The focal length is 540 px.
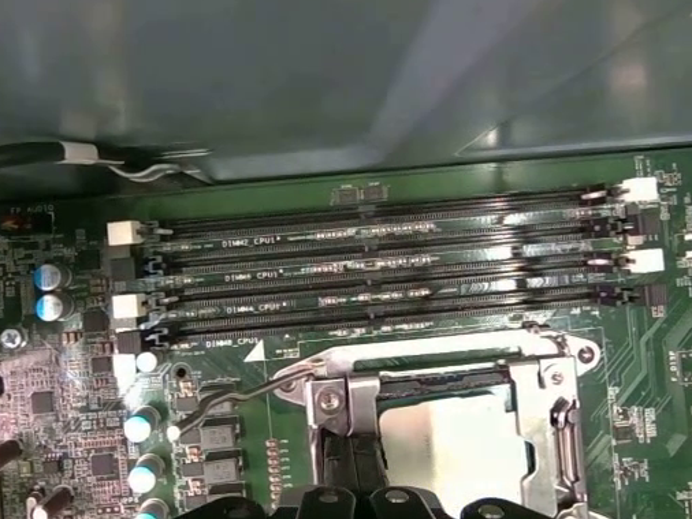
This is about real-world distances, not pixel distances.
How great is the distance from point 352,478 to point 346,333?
4.9 centimetres

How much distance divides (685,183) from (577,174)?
0.123 feet

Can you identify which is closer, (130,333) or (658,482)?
(130,333)

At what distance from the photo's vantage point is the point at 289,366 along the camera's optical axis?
169mm

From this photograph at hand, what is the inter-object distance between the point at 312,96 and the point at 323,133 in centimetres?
2.8

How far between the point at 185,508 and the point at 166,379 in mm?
41

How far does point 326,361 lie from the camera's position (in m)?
0.168

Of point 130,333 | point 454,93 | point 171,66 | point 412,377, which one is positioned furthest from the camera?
point 412,377

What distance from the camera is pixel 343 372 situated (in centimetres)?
16.8

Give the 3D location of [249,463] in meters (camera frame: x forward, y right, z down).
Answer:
(0.168, -0.030, 0.064)

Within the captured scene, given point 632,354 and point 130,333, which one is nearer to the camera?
point 130,333

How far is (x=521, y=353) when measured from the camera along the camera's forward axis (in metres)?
0.172

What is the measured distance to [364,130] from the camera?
0.127m

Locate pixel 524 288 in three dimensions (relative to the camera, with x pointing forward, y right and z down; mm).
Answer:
(172, 56, 9)

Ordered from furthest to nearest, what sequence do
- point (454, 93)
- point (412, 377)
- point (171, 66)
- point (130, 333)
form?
point (412, 377) → point (130, 333) → point (454, 93) → point (171, 66)

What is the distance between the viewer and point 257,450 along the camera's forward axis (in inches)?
6.63

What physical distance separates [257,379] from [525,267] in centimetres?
9.1

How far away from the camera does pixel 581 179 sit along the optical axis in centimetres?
17.3

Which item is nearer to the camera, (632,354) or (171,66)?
(171,66)

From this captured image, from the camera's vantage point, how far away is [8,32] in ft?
0.209

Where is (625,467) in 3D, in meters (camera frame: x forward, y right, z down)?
(0.178, 0.089, 0.067)

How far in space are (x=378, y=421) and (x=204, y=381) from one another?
54 millimetres

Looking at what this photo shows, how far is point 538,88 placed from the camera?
10.2 cm
